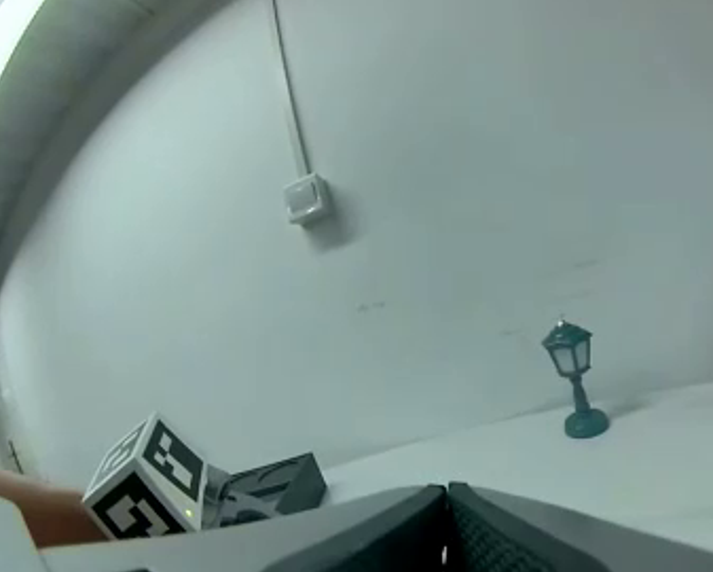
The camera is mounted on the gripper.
Relative to the camera, the point at (394,329) is deeper than the point at (430,456) by 0.12 meters.
From the look of it, the point at (491,384) is 0.59 meters from the camera.
The point at (644,149) sits 0.47 meters from the camera.
Seen from the camera, the point at (422,344) lies at a depth of 0.65 meters.
The z-distance from the camera to the point at (477,77) is 0.62 meters.
